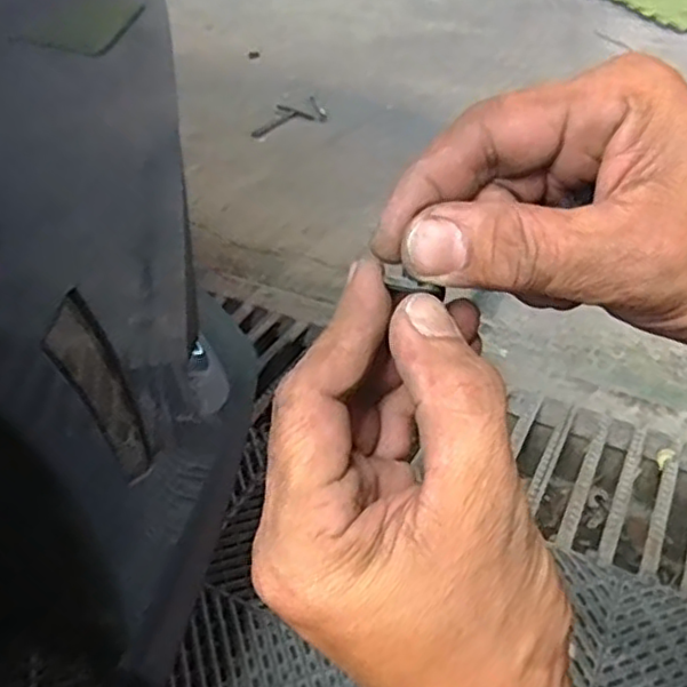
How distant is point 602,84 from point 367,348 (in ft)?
0.33

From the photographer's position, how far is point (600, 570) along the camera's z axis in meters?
0.75

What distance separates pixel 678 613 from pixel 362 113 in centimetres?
122.9

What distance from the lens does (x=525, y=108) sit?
0.679ft

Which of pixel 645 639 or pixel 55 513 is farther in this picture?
pixel 645 639

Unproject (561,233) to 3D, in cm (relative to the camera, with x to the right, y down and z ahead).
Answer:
(6.0, -3.0, 20.1)

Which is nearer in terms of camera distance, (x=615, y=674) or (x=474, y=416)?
(x=474, y=416)

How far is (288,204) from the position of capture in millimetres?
1311

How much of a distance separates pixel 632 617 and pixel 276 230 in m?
0.81

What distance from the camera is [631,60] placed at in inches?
8.14

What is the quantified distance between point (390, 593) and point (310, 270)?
1.01m

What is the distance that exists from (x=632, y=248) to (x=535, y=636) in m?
0.10

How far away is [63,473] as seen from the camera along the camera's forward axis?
48.6 centimetres

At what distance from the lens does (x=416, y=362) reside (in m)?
0.20

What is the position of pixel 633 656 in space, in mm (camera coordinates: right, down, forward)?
(270, 291, 682)

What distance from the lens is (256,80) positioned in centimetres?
178.8

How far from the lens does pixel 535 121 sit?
0.21 m

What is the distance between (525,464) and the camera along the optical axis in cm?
101.3

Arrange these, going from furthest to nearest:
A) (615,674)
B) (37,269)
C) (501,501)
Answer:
1. (615,674)
2. (37,269)
3. (501,501)

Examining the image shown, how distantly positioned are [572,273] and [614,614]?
616mm

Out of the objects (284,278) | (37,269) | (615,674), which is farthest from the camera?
(284,278)

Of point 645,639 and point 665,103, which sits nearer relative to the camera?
point 665,103

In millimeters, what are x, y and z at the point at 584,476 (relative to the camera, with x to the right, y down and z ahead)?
(284, 156, 866)
